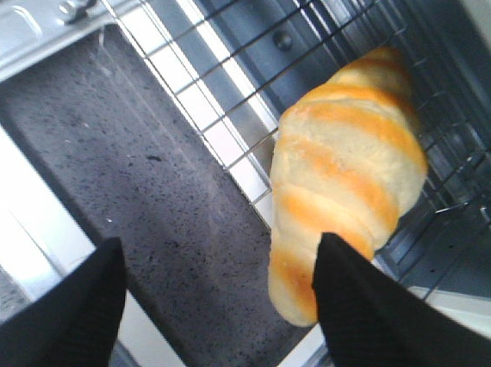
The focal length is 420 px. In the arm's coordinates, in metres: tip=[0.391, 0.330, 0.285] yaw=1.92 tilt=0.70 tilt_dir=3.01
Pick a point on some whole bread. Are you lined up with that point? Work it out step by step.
Whole bread: pixel (348, 169)
Spot straight below the gripper: (134, 266)
Gap right in the picture ≈ 0.077 m
Gap up in the picture ≈ 0.040 m
Picture right, in the arm's axes = (cos(yaw), sin(yaw)) = (cos(1.92), sin(1.92)) = (-0.342, 0.940)
Picture up, in the arm's axes = (-sin(yaw), cos(yaw)) = (-0.940, -0.342)
Move = gap right × picture right + gap up × picture up = 0.077 × (-0.342, 0.940) + 0.040 × (-0.940, -0.342) = (-0.064, 0.059) m
New position = tip + move = (0.391, 0.330) + (-0.064, 0.059) = (0.327, 0.389) m
Distance to move = √((-0.064)² + 0.059²) = 0.087 m
Lined up (within 0.02 m)? 0.087 ≥ 0.02, so no
